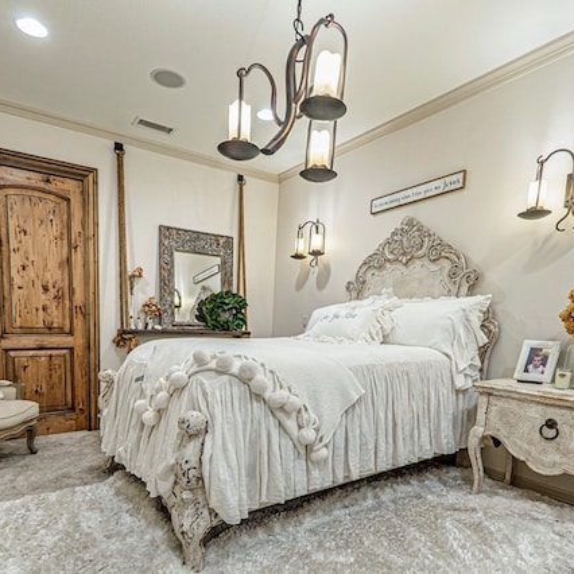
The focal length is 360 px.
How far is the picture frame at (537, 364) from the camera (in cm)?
203.9
